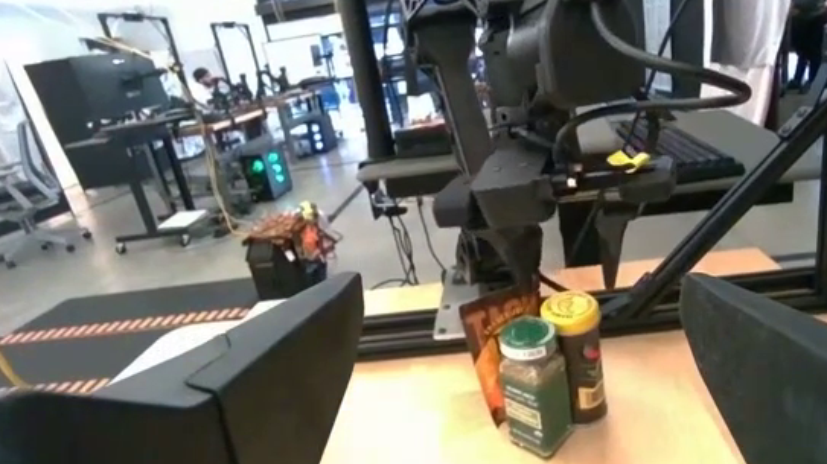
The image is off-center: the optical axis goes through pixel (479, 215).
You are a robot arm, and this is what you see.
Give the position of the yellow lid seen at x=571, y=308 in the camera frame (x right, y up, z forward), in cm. (7.7, -7.8, 41.1)
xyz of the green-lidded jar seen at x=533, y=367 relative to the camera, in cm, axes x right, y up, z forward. (4.2, -11.7, 37.9)
